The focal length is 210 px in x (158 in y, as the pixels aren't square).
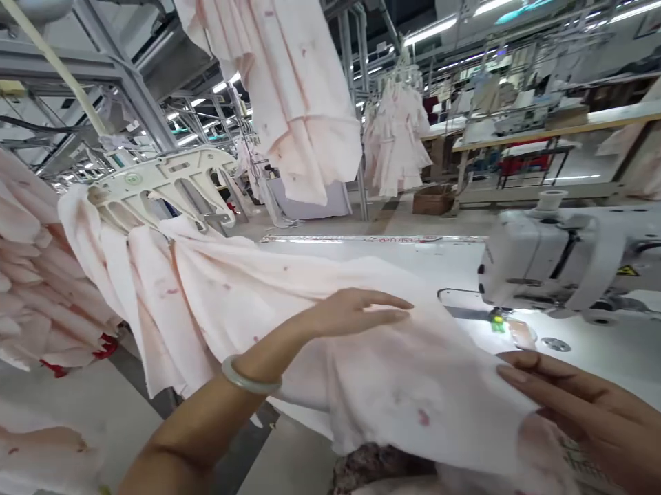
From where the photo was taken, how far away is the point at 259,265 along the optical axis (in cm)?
38.8

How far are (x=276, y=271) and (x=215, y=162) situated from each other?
273 mm

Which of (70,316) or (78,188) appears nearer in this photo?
(78,188)

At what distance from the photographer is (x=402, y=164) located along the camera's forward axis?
2.265 m

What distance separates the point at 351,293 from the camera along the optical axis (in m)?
0.284

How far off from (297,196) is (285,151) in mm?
180

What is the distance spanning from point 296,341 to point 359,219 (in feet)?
8.898

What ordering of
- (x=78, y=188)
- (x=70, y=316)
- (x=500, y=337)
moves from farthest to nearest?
(x=70, y=316) > (x=500, y=337) > (x=78, y=188)

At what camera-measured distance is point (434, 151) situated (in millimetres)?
3301

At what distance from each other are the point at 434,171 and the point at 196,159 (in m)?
4.057

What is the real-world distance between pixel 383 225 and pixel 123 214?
2.520m

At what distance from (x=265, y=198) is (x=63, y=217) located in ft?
8.633

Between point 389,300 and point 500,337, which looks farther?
point 500,337

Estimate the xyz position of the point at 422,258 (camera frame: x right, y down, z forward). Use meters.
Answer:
(0.196, 0.034, 0.569)

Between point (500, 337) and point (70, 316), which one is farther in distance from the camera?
point (70, 316)

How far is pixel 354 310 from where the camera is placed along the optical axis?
0.270 metres

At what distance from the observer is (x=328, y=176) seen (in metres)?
0.642

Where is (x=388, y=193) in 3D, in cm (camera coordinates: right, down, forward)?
(54.1, -72.9, 244.0)

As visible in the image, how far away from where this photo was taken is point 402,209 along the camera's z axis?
9.273ft

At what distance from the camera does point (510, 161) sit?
301.4 cm

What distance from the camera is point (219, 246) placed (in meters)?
0.319

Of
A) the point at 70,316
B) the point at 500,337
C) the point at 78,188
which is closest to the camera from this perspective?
the point at 78,188

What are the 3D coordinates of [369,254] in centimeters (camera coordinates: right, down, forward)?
(8.9, 2.5, 59.9)
